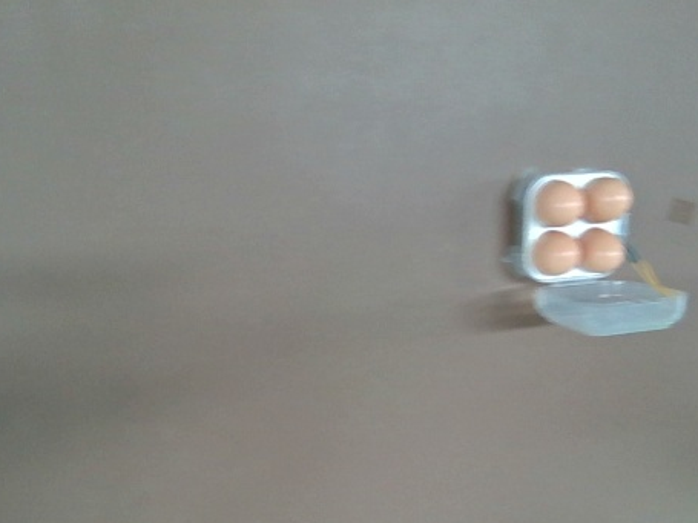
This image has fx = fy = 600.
Q1. Jaw opening for the rounded brown egg seen at (608, 194)?
A1. 41 millimeters.

Q2. Can you estimate how far the lid seen at (646, 309) is from the rounded brown egg seen at (608, 194)?
A2. 112 millimeters.

